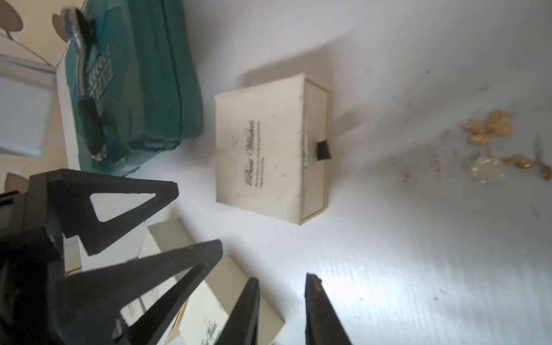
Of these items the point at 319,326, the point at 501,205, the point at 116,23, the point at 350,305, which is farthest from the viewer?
the point at 116,23

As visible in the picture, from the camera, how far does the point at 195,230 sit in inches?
9.17

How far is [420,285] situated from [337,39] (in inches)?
5.71

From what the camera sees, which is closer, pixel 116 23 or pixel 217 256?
pixel 217 256

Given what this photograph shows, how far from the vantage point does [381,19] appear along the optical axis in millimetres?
119

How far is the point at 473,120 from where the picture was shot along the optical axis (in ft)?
0.33

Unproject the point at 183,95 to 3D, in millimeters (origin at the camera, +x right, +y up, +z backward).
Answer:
(-87, 68, -198)

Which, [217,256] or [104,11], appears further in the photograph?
[104,11]

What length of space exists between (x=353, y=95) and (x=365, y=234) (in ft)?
0.27

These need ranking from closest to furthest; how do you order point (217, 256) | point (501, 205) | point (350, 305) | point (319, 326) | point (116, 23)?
point (319, 326), point (501, 205), point (350, 305), point (217, 256), point (116, 23)

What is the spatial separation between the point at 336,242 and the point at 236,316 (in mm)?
90

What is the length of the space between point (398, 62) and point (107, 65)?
0.27 m

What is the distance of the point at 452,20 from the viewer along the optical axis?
4.04 inches

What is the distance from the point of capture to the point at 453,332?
0.11 metres

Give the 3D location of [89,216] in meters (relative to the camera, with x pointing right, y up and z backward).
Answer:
(-0.158, -0.034, -0.176)

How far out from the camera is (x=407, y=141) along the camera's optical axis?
0.12 meters

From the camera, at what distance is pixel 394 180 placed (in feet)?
0.40

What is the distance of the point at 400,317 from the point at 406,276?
0.02 meters

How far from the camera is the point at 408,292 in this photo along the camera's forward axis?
0.12 m

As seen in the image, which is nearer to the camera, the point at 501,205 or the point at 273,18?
the point at 501,205

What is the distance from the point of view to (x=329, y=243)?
0.14 metres

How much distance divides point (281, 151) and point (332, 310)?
7.5cm

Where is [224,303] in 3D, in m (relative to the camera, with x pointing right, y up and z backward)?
(-0.042, -0.098, -0.168)
